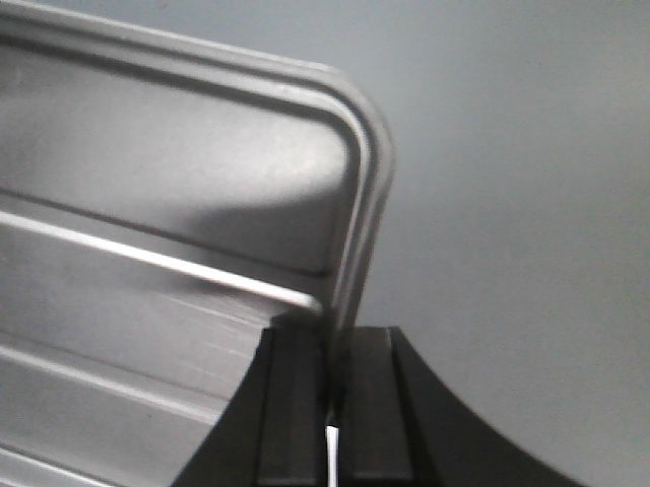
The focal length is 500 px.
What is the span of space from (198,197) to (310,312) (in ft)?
0.129

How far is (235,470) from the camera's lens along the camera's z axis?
0.224ft

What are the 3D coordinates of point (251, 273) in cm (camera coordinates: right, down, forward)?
(-1.8, 1.1, 12.3)

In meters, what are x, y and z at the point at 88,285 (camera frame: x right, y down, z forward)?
(-0.061, 0.015, 0.132)

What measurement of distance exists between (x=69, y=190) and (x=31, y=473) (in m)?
0.094

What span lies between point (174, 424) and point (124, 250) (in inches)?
2.11

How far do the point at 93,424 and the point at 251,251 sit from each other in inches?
3.02

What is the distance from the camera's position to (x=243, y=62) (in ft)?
0.354

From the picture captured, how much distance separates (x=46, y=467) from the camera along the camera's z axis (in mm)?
156

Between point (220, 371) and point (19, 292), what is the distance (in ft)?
0.190

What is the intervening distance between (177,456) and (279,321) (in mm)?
60

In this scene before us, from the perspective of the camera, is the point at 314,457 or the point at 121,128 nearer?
the point at 314,457

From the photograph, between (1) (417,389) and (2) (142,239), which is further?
(2) (142,239)

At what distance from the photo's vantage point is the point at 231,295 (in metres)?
0.126

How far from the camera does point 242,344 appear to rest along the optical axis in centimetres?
13.0

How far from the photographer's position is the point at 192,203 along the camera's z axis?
0.124 m

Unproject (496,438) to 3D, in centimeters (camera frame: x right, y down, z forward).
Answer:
(2.5, 3.0, 7.2)

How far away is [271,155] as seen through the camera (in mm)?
117

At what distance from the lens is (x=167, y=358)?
13.7 cm

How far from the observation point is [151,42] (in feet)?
0.362

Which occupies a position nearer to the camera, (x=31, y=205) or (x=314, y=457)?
(x=314, y=457)
